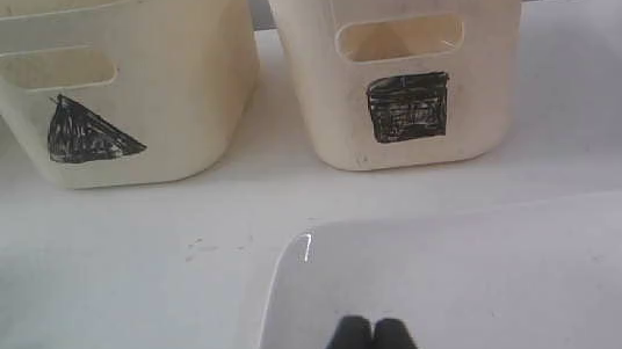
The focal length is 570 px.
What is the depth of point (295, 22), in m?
0.370
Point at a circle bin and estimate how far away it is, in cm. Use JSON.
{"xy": [400, 43], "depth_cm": 57.8}
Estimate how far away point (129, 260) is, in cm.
41.7
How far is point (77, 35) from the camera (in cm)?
37.6
